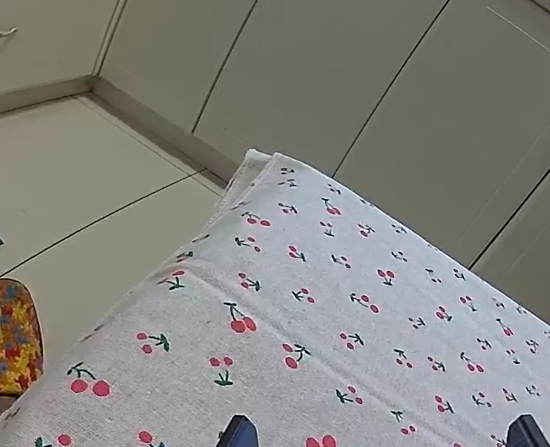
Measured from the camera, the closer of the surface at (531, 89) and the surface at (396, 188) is the surface at (531, 89).
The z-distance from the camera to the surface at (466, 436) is 8.3 inches.
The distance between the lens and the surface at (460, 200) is 38.0 inches.
